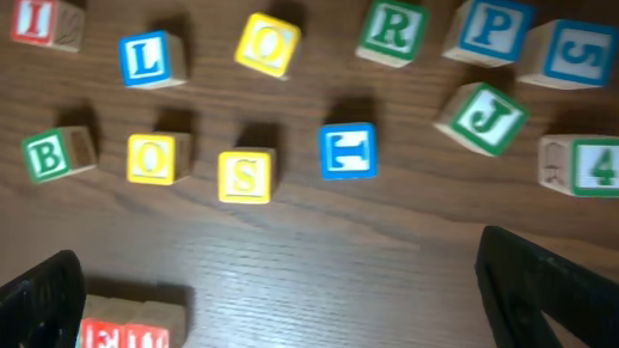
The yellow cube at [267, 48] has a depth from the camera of 0.22 m.
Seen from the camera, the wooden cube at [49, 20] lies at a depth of 0.25 m.
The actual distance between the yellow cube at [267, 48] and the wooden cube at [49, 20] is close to 0.14 m.
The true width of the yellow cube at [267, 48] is 0.03 m.
